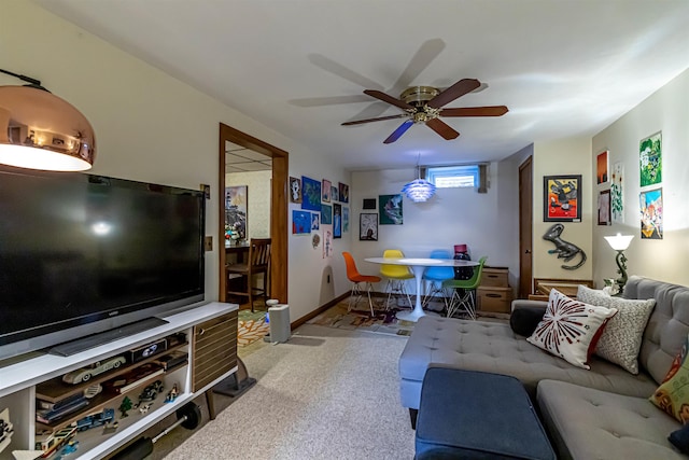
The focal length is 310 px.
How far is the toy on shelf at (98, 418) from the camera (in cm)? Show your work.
Endpoints: (76, 427), (115, 412)
Real size ~ 19.2 cm
Size in pixels = sqrt((115 - 76)**2 + (427 - 412)**2) = 42 px
Depth = focal length * real size / size in pixels = 310 * 19.2 / 42 = 141.7 cm
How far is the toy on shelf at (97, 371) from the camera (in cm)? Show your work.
Endpoints: (63, 382), (125, 358)
Real size ~ 29.4 cm
Size in pixels = sqrt((125 - 63)**2 + (382 - 358)**2) = 66 px
Depth = focal length * real size / size in pixels = 310 * 29.4 / 66 = 138.1 cm
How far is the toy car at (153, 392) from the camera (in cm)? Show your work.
Endpoints: (140, 402), (162, 380)
Real size ~ 16.9 cm
Size in pixels = sqrt((162 - 140)**2 + (402 - 380)**2) = 31 px
Depth = focal length * real size / size in pixels = 310 * 16.9 / 31 = 169.0 cm
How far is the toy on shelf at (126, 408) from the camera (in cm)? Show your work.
Endpoints: (130, 398), (121, 417)
Real size ~ 10.7 cm
Size in pixels = sqrt((130 - 121)**2 + (417 - 398)**2) = 21 px
Depth = focal length * real size / size in pixels = 310 * 10.7 / 21 = 158.0 cm
